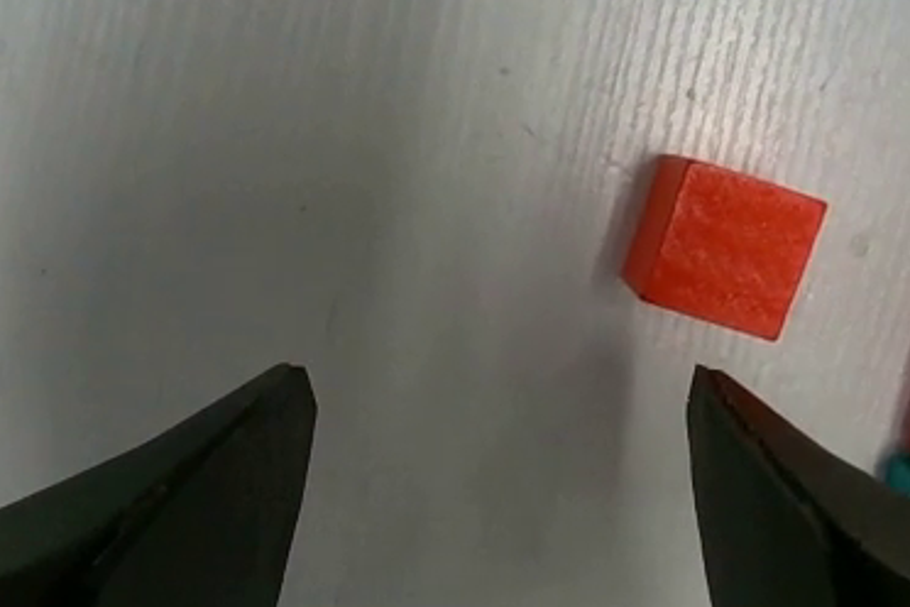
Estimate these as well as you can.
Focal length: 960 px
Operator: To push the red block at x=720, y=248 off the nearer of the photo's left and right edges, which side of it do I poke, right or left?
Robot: Left
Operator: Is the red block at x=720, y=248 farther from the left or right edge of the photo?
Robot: Left
